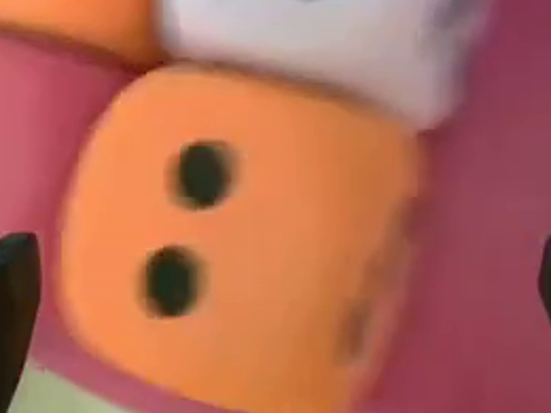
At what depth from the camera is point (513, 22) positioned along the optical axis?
227mm

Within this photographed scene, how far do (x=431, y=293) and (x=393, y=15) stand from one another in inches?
3.89

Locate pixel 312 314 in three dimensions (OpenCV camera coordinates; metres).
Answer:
(0.007, 0.023, 0.151)

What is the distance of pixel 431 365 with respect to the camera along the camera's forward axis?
0.723 feet

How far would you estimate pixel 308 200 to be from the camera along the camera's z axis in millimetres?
153

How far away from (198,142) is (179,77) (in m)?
0.02

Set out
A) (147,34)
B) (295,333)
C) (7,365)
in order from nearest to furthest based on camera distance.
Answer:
(7,365)
(295,333)
(147,34)

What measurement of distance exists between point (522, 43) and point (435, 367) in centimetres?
10.7

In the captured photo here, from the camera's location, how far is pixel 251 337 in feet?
0.51

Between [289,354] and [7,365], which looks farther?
[289,354]

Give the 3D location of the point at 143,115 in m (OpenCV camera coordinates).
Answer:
(-0.033, -0.023, 0.169)

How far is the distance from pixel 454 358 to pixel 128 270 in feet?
0.36

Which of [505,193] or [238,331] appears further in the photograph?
[505,193]

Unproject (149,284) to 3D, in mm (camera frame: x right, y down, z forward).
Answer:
(-30, 18, 163)

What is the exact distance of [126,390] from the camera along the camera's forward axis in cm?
25.0

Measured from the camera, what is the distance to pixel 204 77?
0.17 m

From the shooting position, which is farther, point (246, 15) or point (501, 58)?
point (501, 58)

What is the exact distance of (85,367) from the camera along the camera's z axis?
0.25m

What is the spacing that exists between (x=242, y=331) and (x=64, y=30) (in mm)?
103

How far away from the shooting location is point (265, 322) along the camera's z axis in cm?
15.3

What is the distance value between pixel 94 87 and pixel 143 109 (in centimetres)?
2.4

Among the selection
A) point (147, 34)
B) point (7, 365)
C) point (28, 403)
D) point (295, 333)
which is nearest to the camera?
point (7, 365)

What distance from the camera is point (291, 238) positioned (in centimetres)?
15.2
